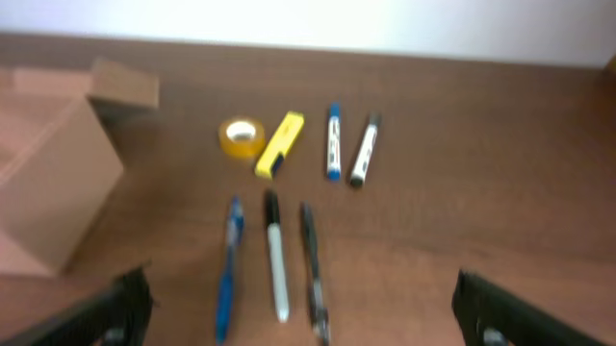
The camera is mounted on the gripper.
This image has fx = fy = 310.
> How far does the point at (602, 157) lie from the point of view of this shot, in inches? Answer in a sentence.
In camera coordinates, the point at (602, 157) has a depth of 16.3 in.
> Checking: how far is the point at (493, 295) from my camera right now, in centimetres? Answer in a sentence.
The point at (493, 295) has a depth from the camera of 7.7 cm.
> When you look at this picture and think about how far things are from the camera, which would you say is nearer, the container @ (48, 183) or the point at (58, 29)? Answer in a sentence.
Of the point at (58, 29) and the container @ (48, 183), the one nearer the lens is the container @ (48, 183).
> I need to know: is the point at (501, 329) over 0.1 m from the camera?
no
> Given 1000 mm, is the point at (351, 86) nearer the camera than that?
yes
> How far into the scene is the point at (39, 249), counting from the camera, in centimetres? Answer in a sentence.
The camera is separated from the point at (39, 249) by 25.7 cm.
